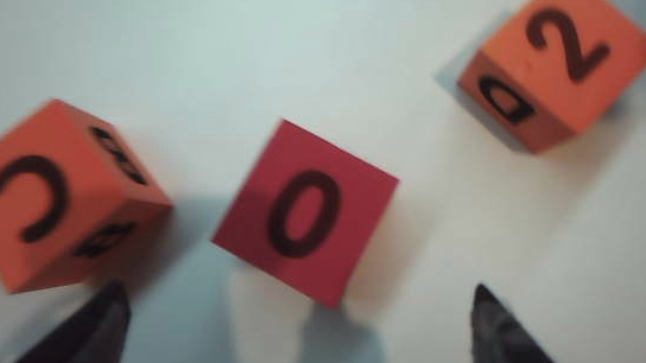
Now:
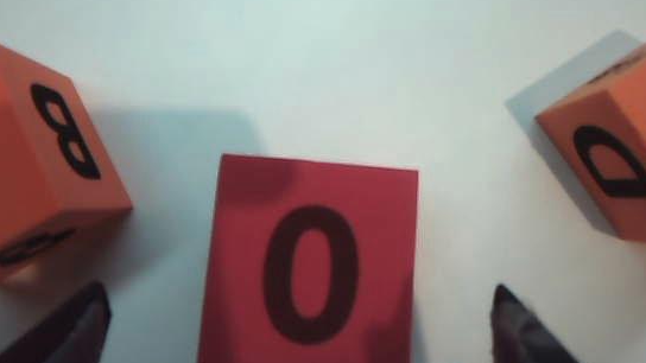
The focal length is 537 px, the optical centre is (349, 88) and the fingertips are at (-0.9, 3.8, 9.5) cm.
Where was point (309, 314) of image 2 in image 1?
[295, 238]
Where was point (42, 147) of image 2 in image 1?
[107, 162]
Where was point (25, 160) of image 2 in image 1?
[99, 171]
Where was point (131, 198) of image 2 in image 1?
[170, 200]
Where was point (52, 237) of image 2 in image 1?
[121, 230]
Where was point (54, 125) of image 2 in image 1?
[110, 151]
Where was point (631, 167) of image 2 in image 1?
[513, 98]
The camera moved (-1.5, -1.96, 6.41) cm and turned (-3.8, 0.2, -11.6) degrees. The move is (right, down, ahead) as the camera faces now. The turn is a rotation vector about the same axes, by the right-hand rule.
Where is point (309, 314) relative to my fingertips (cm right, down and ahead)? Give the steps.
Same point in image 1: (295, 238)
Lens distortion: small
Corrected for the turn = (295, 238) rotated by (3.8, -0.2, 11.6) degrees = (269, 187)
Parallax in y = 187 - 314 = -127 px
Pixels from centre = 187 - 88 = 99 px
Depth = (focal length * move down - pixels from centre * move ahead) / parallax = (537 * (-1.96) - 99 * 6.41) / (-127) = (-1052.52 - 634.59) / (-127) = -1687.11 / (-127) = 13.3 cm
Right of the camera = (x - centre x) * depth / focal length = (309 - 349) * 13.3 / 537 = -1.0 cm
Down from the camera = (y - centre y) * depth / focal length = (314 - 88) * 13.3 / 537 = 5.6 cm
From the fingertips = (right, down, depth) - fingertips = (-1.0, 5.6, 13.3) - (-0.9, 3.8, 9.5) = (-0.1, 1.8, 3.8) cm
If I closed now, would that point be between the fingertips? no
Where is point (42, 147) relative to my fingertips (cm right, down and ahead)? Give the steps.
Same point in image 1: (107, 162)
Lens distortion: small
Corrected for the turn = (107, 162) rotated by (3.8, -0.2, 11.6) degrees = (99, 76)
Parallax in y = 76 - 147 = -71 px
Pixels from centre = 76 - 88 = -12 px
Depth = (focal length * move down - pixels from centre * move ahead) / parallax = (537 * (-1.96) - (-12) * 6.41) / (-71) = (-1052.52 - (-76.92)) / (-71) = -975.6 / (-71) = 13.7 cm
Right of the camera = (x - centre x) * depth / focal length = (42 - 349) * 13.7 / 537 = -7.8 cm
Down from the camera = (y - centre y) * depth / focal length = (147 - 88) * 13.7 / 537 = 1.5 cm
From the fingertips = (right, down, depth) - fingertips = (-7.8, 1.5, 13.7) - (-0.9, 3.8, 9.5) = (-6.9, -2.3, 4.2) cm
If I closed now, would that point be between the fingertips? no
